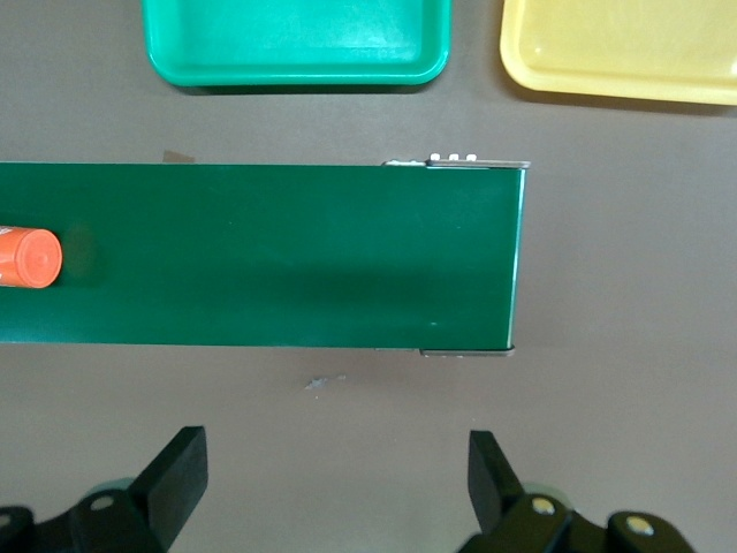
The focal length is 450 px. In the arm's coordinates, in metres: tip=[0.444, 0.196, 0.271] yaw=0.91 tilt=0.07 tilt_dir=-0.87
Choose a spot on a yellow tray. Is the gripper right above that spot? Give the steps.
Yellow tray: pixel (630, 48)
Going straight down, the gripper lands at: (359, 304)
Error right in the image ≈ 0.238 m
Error up in the image ≈ 0.213 m
Image right, in the arm's axes = (cos(yaw), sin(yaw)) = (cos(0.91), sin(0.91)) = (0.614, 0.790)
Image up, in the arm's axes = (-sin(yaw), cos(yaw)) = (-0.790, 0.614)
Move = error right * image right + error up * image up = 0.238 * (0.614, 0.790) + 0.213 * (-0.790, 0.614) = (-0.022, 0.319) m
New position = tip + move = (0.444, 0.196) + (-0.022, 0.319) = (0.422, 0.515) m
Distance to move = sqrt((-0.022)^2 + 0.319^2) = 0.320 m
Lined up (within 0.02 m)? 0.320 >= 0.02, so no
